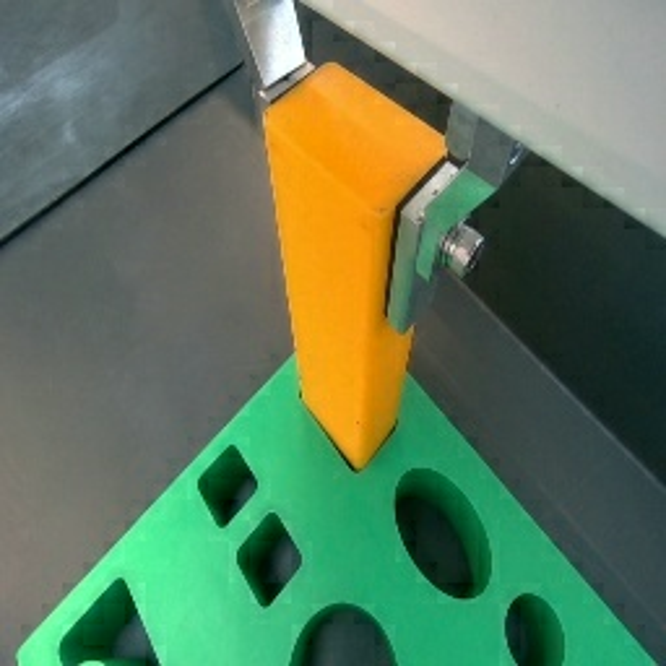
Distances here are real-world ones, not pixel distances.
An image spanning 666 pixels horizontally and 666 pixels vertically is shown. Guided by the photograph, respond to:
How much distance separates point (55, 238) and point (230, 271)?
17.2cm

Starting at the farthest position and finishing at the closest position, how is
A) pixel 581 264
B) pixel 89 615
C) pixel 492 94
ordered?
pixel 581 264
pixel 89 615
pixel 492 94

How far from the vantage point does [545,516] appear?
25.4 centimetres

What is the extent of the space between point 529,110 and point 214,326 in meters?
0.281

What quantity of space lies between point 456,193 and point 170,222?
32.0 centimetres

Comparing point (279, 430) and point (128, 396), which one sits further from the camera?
point (128, 396)

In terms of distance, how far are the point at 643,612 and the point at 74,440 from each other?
1.234ft

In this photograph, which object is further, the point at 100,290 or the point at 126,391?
the point at 100,290

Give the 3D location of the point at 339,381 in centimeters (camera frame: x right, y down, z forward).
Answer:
(0.6, 1.6, 17.6)

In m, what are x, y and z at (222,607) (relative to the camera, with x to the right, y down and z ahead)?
(-0.051, 0.103, 0.201)

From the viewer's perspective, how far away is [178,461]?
28.3 cm

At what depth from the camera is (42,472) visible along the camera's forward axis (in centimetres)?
28.6

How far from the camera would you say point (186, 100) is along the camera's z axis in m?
0.426

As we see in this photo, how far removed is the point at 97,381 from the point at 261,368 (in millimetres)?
128

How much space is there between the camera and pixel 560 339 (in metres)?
0.275

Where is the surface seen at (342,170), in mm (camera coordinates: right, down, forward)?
(5, -33, 111)

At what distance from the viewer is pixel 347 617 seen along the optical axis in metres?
0.239

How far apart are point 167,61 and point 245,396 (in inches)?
11.46

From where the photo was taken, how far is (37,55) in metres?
0.370

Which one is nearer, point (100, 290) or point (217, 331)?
point (217, 331)

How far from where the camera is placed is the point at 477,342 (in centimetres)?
30.2

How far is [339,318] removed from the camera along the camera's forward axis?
0.486 ft

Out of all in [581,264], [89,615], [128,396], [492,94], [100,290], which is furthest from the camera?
[100,290]
